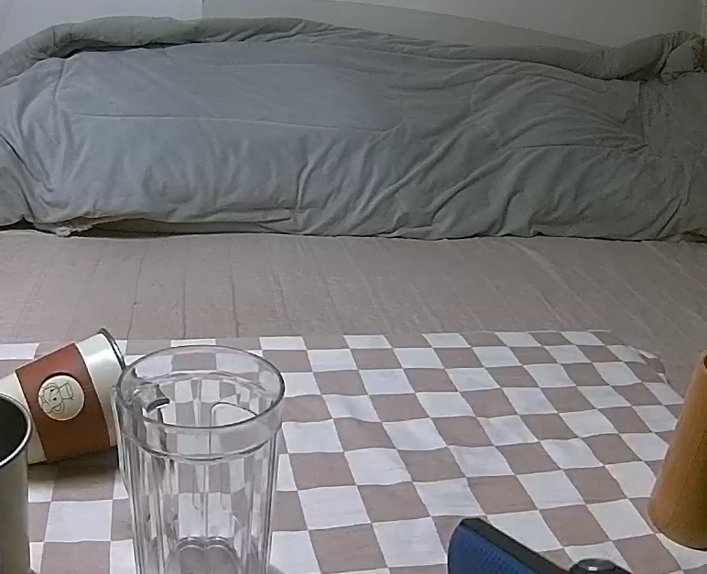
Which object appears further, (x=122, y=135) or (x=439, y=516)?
(x=122, y=135)

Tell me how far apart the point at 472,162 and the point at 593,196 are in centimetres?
27.1

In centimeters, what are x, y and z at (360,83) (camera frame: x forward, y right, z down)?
(133.3, 2.4, -40.6)

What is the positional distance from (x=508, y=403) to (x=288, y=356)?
19.7 cm

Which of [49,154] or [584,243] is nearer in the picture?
[49,154]

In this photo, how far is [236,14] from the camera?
141.5 centimetres

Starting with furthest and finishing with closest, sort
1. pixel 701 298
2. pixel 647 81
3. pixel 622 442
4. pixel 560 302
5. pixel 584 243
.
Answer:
pixel 647 81
pixel 584 243
pixel 701 298
pixel 560 302
pixel 622 442

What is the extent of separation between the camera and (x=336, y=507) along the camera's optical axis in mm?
424

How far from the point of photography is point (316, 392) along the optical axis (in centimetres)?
55.1

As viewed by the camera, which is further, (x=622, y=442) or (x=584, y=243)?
(x=584, y=243)

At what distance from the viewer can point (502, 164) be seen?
52.15 inches

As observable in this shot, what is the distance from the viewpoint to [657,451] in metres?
0.522

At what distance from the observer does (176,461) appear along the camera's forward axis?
28.0cm

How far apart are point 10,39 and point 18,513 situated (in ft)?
4.406

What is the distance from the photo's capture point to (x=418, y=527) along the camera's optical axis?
0.413 meters

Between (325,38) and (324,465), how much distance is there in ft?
3.819

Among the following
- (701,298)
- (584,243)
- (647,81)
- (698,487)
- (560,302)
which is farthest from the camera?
(647,81)

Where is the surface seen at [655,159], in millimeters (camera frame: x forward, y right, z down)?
(1428, 689, -296)

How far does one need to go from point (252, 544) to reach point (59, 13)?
136.7 centimetres

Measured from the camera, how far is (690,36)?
1.663 m

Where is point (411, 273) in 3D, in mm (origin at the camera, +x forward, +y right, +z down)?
(1071, 91, -22)

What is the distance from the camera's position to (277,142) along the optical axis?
3.861ft

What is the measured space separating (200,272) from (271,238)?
19.7 cm
